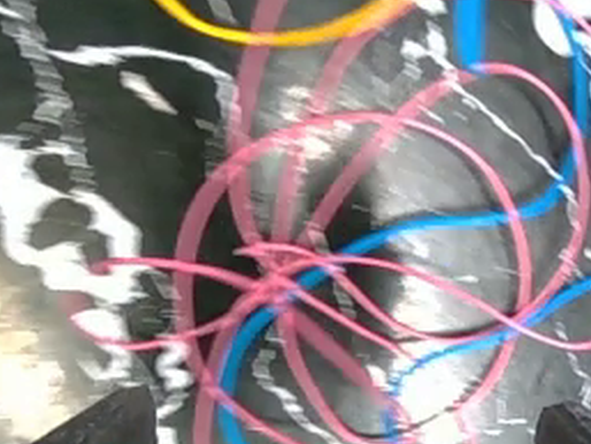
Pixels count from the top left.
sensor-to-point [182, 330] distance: 8.3 in.
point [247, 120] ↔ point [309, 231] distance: 1.1 in.
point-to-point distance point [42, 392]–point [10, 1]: 3.4 in.
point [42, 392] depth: 8.3 in.
